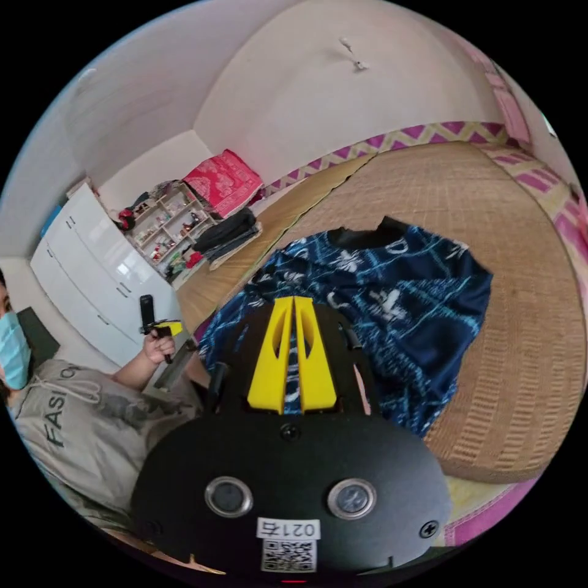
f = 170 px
[request] Is the spot at 239,154 in excess of 1 m from the lens? Return a boolean.
[reply] True
[request] How far is the spot at 297,211 from me, looking through this camera in metres?
[reply] 0.89 m.
[request] I need the actual distance from the spot at 336,145 to the spot at 239,154, not the on-screen one. Use metres.
[reply] 1.61 m.
[request] what's the gap in depth from the spot at 336,145 to the spot at 259,161
Use metres.
[reply] 0.67 m.
